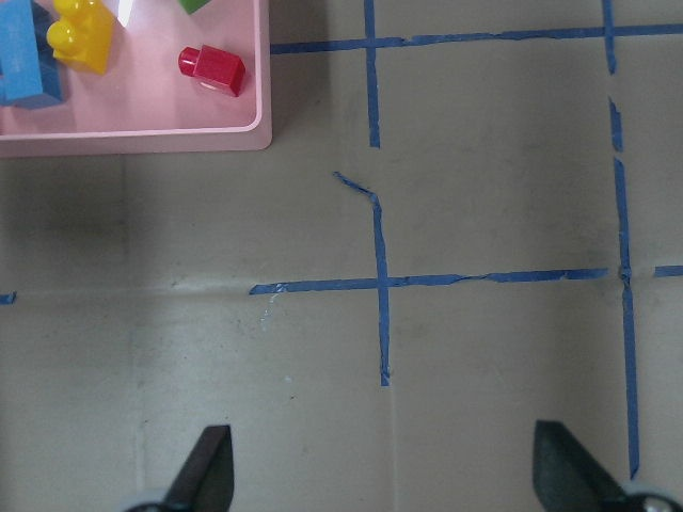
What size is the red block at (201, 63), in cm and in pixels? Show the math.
Actual span ≈ 6.2 cm
Edges: (179, 56), (242, 78)
Apparent span = √((242 − 179)² + (78 − 56)²) = 67 px
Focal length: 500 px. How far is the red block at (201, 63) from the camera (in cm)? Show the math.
Distance = focal length × actual span / apparent span = 500 × 6.2 / 67 = 46.3 cm
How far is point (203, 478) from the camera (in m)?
0.117
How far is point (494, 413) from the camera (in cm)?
48.5
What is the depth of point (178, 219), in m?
0.496
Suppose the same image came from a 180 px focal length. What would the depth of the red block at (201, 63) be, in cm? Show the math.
Distance = focal length × actual span / apparent span = 180 × 6.2 / 67 = 16.7 cm
